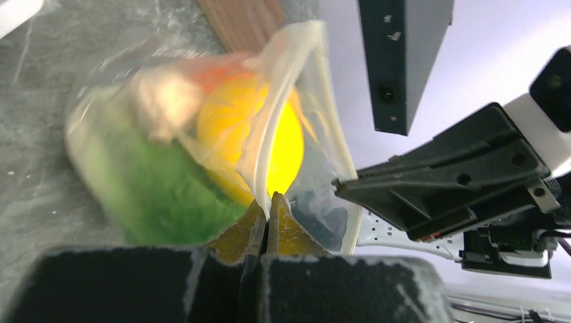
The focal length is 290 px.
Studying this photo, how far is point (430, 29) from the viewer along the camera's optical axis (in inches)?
13.74

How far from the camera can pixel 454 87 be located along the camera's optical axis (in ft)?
2.391

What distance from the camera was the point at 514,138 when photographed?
0.188 m

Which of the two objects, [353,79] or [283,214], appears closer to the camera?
[283,214]

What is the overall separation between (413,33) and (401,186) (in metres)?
0.175

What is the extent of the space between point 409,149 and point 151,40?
683 mm

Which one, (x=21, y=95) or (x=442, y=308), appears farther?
(x=21, y=95)

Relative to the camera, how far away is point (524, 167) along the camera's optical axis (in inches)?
6.88

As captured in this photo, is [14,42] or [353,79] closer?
[14,42]

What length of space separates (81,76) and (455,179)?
321mm

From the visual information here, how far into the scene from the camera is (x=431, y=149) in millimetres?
200

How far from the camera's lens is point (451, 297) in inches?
31.04

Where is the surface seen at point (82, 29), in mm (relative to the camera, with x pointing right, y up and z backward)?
(-187, 124, -265)

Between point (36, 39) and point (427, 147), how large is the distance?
31.6cm

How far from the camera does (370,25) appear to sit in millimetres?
274

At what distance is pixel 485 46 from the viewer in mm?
691

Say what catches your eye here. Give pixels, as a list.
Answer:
- whitish zipper (269, 134)

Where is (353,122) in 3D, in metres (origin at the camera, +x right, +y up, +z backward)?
(0.203, 0.119, -0.854)
